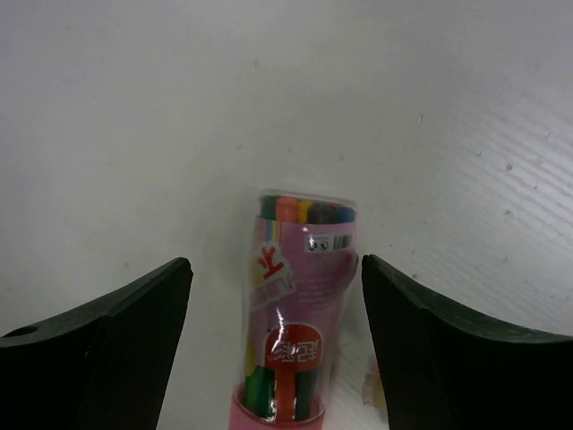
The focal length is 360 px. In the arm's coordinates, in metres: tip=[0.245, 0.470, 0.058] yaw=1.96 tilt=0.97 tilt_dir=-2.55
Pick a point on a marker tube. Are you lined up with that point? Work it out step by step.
Marker tube: at (299, 340)
Spot straight below the gripper: (275, 263)
Gap right in the image ≈ 0.012 m
Gap up in the image ≈ -0.028 m
Image right, in the arm's axes = (cos(yaw), sin(yaw)) = (cos(1.96), sin(1.96)) = (-0.379, 0.925)
Image up, in the arm's axes = (-sin(yaw), cos(yaw)) = (-0.925, -0.379)
Move = gap right × image right + gap up × image up = 0.012 × (-0.379, 0.925) + (-0.028) × (-0.925, -0.379) = (0.021, 0.022) m
Target = tip + move = (0.245, 0.470) + (0.021, 0.022) = (0.266, 0.492) m
Distance to move = √(0.021² + 0.022²) = 0.030 m
Lined up (within 0.02 m)? 0.030 ≥ 0.02, so no
